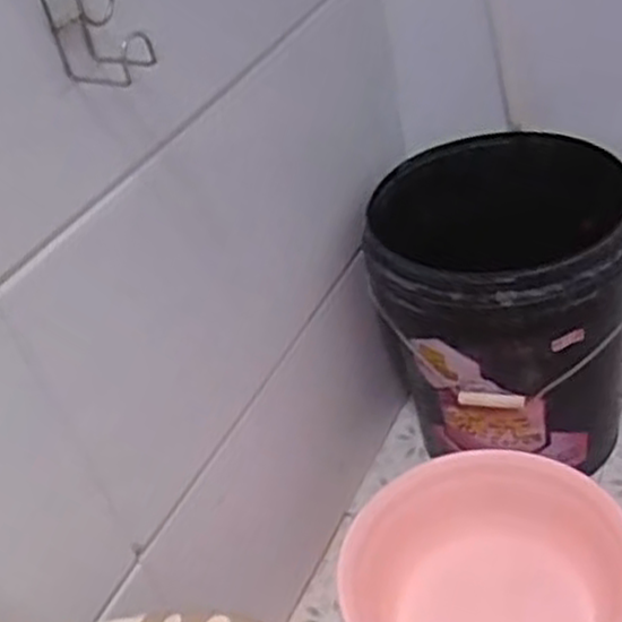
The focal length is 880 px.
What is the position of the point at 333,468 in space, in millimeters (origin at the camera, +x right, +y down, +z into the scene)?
(30, 217, 1205)

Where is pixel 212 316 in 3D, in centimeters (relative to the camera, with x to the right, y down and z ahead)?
(-12.2, 0.6, 109.6)

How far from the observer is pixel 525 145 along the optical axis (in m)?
1.105

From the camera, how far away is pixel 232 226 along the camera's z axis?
3.449 feet

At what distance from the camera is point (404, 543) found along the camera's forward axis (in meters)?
1.068

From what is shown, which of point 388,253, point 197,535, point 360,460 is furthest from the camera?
point 360,460

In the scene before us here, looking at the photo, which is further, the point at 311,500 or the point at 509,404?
the point at 311,500

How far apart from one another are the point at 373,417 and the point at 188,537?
0.314m

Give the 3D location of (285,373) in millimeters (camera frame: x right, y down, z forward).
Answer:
(-33, 83, 1165)

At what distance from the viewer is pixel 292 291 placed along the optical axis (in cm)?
112.4

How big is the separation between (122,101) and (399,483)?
0.579 m

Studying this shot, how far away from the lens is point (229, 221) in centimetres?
104.5

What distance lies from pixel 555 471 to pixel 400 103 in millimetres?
629

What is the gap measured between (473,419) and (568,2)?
0.525 metres

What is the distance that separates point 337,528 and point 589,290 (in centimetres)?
49.6

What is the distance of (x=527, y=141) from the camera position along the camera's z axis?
1.105 m

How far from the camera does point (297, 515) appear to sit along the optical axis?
117.4 centimetres

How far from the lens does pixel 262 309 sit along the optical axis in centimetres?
111.7

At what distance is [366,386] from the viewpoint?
1228mm

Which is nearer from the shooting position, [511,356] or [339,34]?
[511,356]

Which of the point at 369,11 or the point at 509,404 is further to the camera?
the point at 369,11

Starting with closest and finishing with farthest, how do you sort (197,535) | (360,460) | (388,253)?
(388,253), (197,535), (360,460)

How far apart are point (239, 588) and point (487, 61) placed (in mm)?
798
